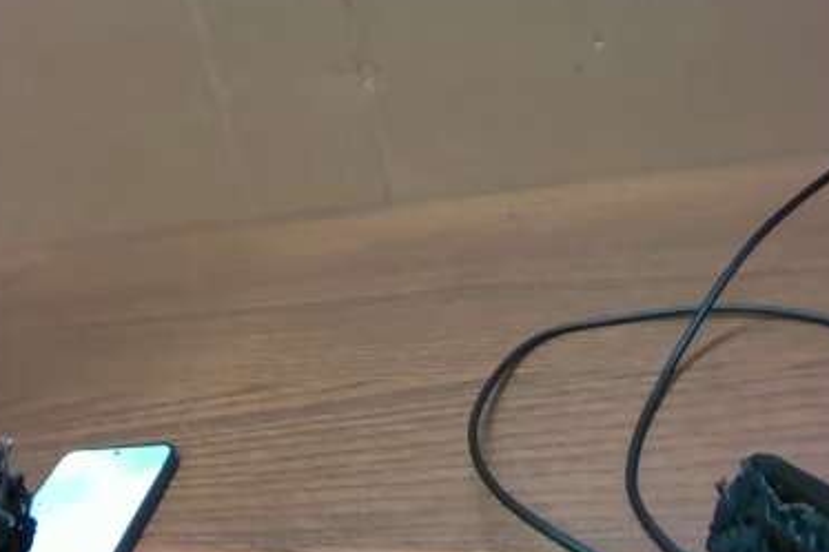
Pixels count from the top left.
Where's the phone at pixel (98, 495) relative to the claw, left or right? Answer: Looks like left.
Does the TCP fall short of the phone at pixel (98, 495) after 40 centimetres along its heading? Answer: nope
